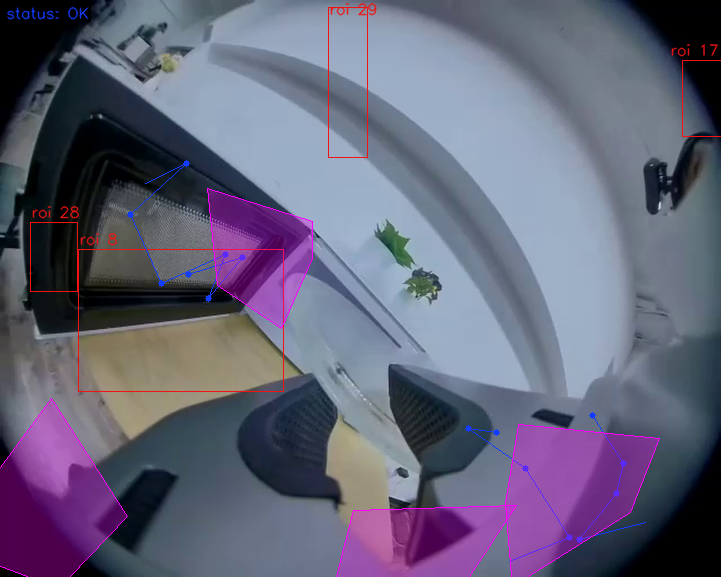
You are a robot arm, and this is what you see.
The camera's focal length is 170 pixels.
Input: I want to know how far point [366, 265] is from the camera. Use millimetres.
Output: 452 mm
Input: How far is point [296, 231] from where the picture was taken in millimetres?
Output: 269 mm
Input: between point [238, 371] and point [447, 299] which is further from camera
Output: point [447, 299]
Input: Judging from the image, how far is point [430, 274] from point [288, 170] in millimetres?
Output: 687 mm
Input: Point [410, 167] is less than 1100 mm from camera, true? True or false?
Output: true
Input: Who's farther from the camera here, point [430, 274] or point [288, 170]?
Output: point [288, 170]
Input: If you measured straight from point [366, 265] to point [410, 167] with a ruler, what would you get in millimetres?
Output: 491 mm
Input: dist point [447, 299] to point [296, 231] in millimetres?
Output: 615 mm
